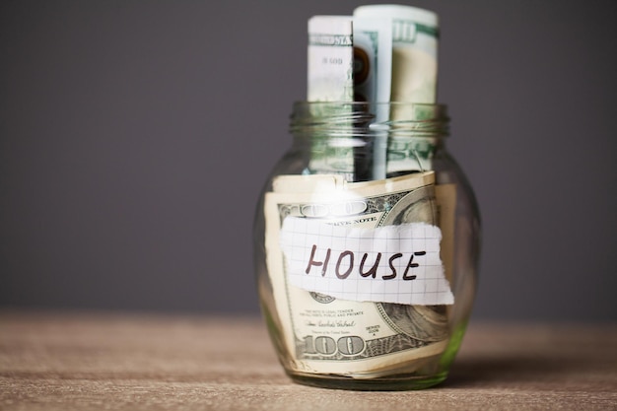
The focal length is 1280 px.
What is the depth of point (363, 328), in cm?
43.5
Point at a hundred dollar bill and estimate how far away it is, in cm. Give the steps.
Location: (352, 317)
Edge pixels: (336, 175), (372, 376)
Span in the image = √((372 - 336)² + (376 - 175)²) = 204 px
Real span ≈ 7.0 cm
Distance = focal length · real span / span in the image = 1280 · 7.0 / 204 = 43.9 cm
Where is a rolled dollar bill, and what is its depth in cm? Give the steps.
Location: (410, 50)
Edge pixels: (396, 5), (425, 102)
Span in the image = √((425 - 396)² + (102 - 5)²) = 101 px
Real span ≈ 3.6 cm
Distance = focal length · real span / span in the image = 1280 · 3.6 / 101 = 45.6 cm
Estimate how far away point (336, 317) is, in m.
0.437
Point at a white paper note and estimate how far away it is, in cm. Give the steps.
Location: (367, 262)
Edge pixels: (282, 248), (444, 274)
Span in the image = √((444 - 282)² + (274 - 248)²) = 164 px
Real span ≈ 5.6 cm
Distance = focal length · real span / span in the image = 1280 · 5.6 / 164 = 43.7 cm
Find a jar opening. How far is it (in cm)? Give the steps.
Location: (369, 119)
Edge pixels: (292, 117), (447, 119)
Span in the image = √((447 - 292)² + (119 - 117)²) = 155 px
Real span ≈ 5.5 cm
Distance = focal length · real span / span in the image = 1280 · 5.5 / 155 = 45.4 cm
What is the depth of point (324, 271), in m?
0.436
